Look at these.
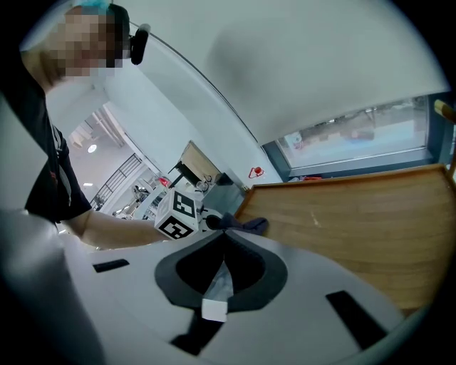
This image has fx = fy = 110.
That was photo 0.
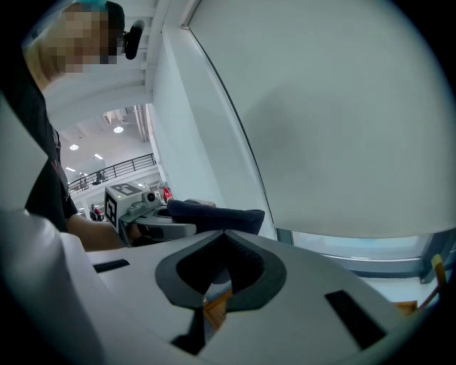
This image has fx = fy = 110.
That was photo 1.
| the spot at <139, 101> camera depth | 130.0 centimeters |
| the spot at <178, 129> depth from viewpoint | 63.8 centimeters |
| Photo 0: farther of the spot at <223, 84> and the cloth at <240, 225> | the spot at <223, 84> |
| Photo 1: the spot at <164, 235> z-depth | 14.3 centimeters |
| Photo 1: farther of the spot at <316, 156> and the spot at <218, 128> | the spot at <218, 128> |
